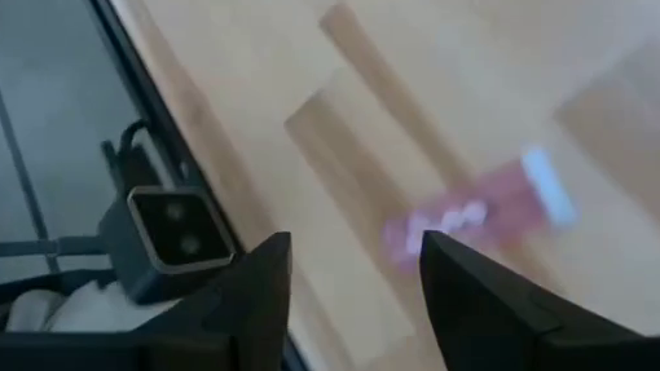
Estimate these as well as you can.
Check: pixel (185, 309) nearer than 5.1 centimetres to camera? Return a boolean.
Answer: false
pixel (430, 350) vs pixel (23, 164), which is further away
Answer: pixel (23, 164)
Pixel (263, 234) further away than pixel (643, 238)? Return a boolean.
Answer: true
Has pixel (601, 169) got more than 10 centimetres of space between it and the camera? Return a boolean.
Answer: true
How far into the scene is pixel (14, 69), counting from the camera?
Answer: roughly 197.9 centimetres
